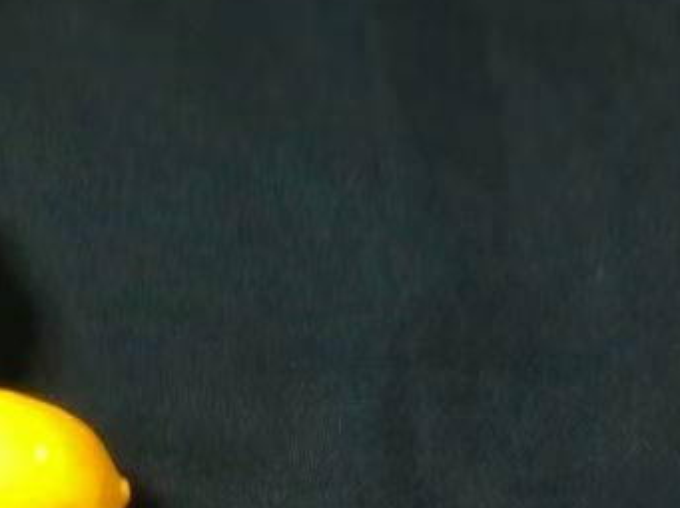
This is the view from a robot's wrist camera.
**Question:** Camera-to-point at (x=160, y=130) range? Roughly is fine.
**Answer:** Approximately 18 in

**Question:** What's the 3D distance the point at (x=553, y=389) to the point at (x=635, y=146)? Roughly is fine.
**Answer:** Approximately 5 in

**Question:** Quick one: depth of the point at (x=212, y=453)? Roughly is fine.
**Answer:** Approximately 16 in

